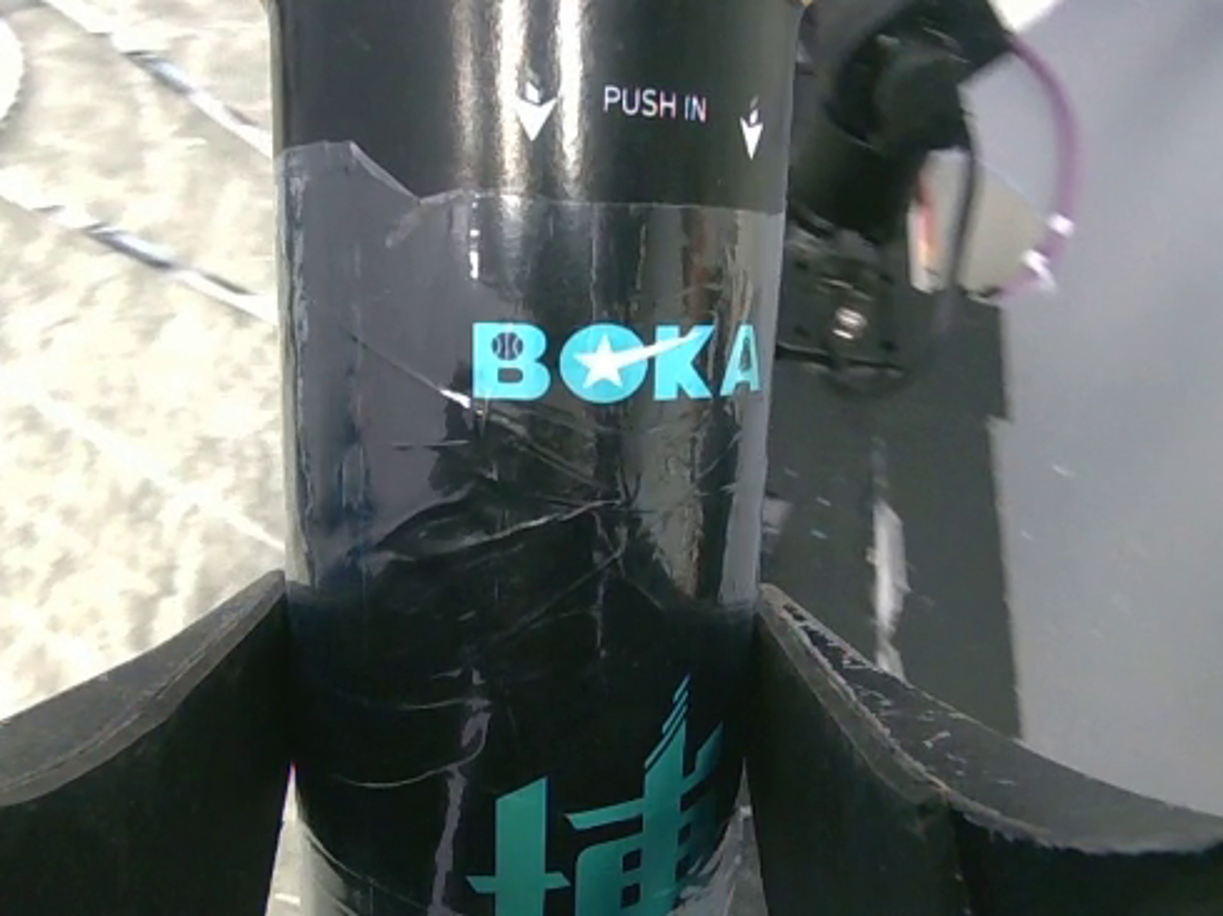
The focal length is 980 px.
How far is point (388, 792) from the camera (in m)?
0.114
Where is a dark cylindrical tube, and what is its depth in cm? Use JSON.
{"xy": [531, 111], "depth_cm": 9.3}
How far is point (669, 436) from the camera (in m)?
0.104
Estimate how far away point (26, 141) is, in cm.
48.3
